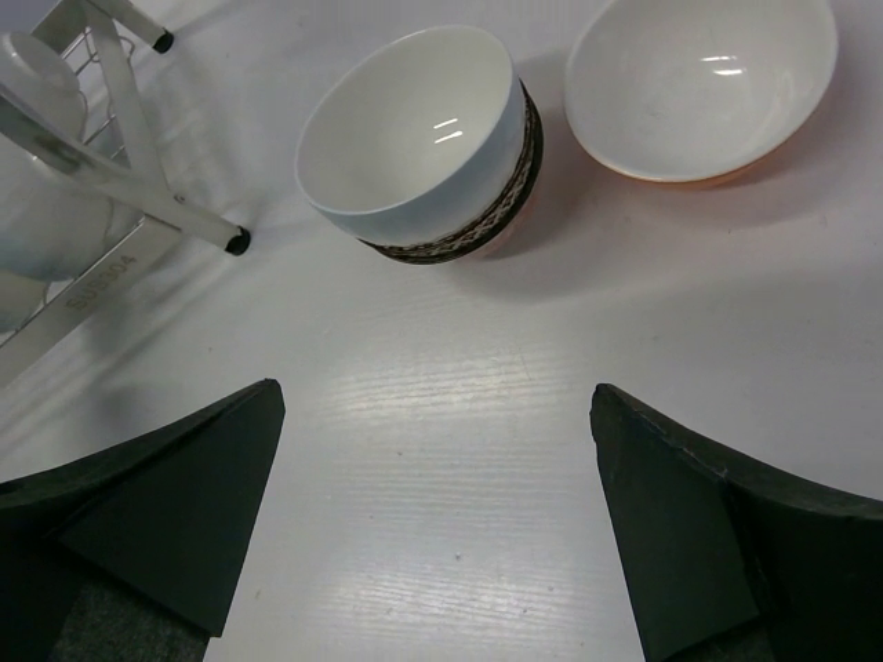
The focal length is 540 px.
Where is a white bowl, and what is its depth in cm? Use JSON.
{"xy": [685, 88], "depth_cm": 30.0}
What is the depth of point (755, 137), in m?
0.28
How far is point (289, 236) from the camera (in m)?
0.41
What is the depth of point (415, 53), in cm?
28.1
